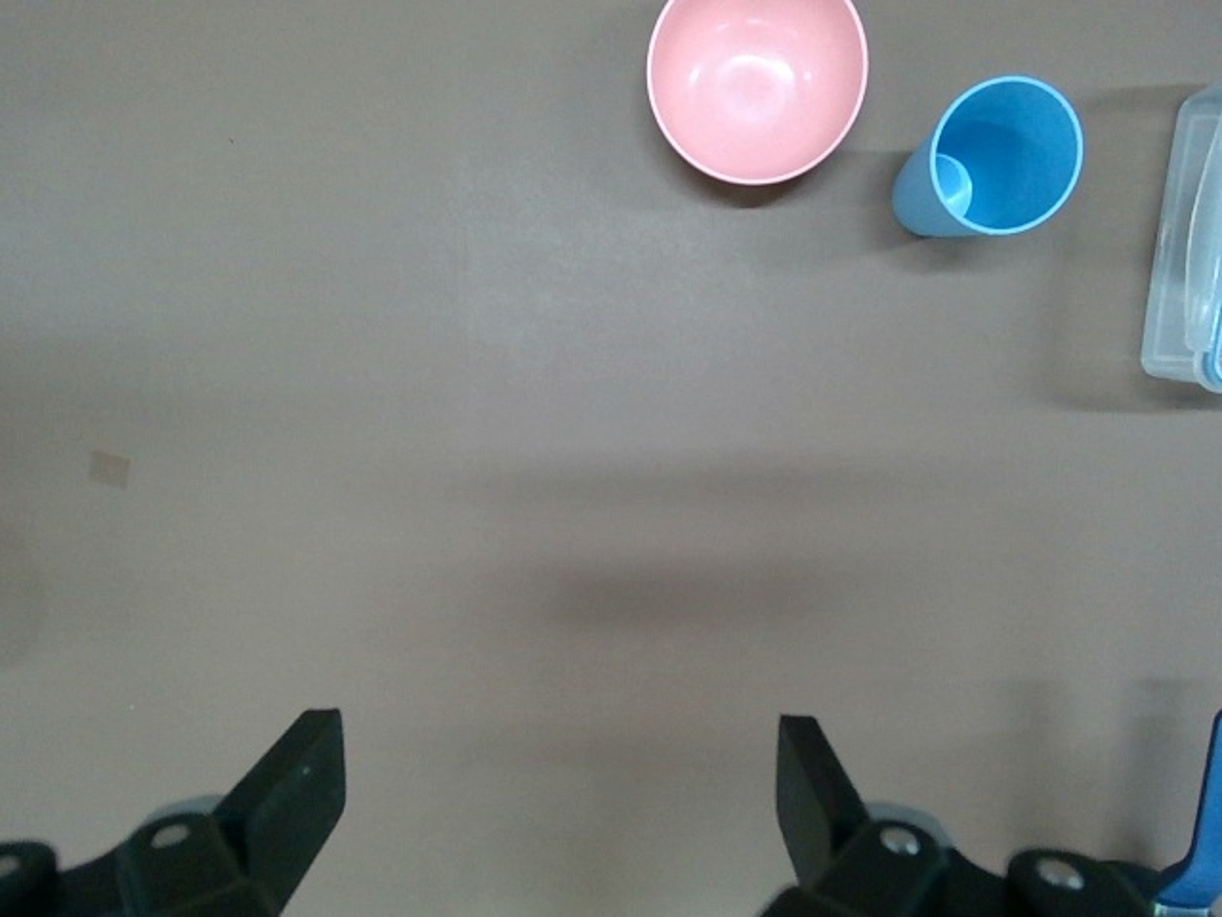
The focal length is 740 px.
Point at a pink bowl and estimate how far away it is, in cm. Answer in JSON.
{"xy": [757, 86], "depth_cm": 48.8}
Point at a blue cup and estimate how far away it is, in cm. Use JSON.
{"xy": [1001, 159], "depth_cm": 46.3}
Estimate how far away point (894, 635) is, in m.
0.559
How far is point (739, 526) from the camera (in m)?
0.549
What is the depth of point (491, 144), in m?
0.512
